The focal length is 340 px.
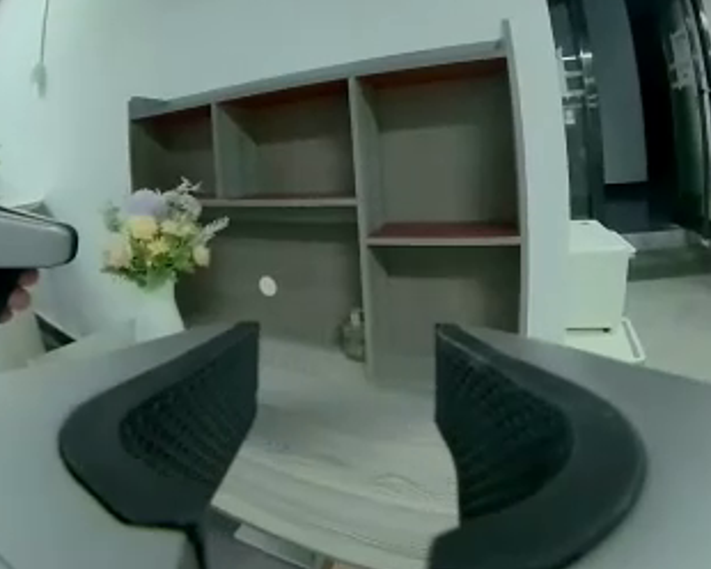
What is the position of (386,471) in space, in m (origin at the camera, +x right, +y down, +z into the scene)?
(0.041, 0.251, 0.471)

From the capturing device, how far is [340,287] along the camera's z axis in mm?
764

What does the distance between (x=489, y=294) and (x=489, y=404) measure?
1.970 ft

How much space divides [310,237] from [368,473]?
1.517 ft

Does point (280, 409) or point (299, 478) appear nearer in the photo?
point (299, 478)

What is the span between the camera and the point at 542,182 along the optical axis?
0.545m

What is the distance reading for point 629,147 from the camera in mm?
2458

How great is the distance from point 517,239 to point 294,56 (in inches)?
22.37

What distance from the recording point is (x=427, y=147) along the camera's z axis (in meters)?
0.591

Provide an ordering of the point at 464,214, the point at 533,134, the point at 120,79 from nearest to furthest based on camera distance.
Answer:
the point at 533,134
the point at 464,214
the point at 120,79

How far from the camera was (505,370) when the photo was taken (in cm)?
8.4

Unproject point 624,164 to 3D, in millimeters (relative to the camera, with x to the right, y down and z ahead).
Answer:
(2429, -879, 2529)

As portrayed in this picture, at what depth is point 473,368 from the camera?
0.096 m

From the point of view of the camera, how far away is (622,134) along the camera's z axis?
243.2 cm

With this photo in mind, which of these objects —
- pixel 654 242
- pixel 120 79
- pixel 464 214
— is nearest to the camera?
pixel 464 214

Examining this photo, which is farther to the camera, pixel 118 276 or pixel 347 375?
pixel 347 375

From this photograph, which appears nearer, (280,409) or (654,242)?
(280,409)

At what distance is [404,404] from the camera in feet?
1.970

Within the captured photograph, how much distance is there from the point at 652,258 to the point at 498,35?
3061mm

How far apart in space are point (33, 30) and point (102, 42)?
2.690ft

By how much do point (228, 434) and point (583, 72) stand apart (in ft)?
11.544

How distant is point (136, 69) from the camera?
0.790 metres

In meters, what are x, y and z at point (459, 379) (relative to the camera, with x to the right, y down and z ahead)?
(0.030, 0.029, 0.105)
